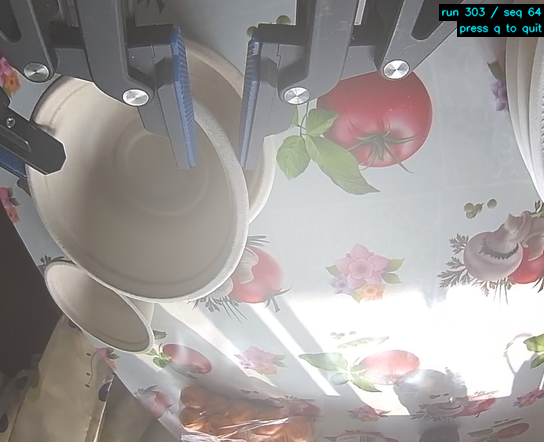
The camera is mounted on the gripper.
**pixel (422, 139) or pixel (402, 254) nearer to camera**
Pixel (422, 139)

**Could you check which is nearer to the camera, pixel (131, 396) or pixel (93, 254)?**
Pixel (93, 254)

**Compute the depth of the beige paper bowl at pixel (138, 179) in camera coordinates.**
191 mm

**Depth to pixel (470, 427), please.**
353 mm

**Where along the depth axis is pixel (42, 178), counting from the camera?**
151 mm

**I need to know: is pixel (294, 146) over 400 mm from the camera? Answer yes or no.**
No

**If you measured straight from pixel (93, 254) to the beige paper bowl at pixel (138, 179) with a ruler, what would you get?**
55 mm

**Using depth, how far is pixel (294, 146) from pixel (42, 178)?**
153 mm

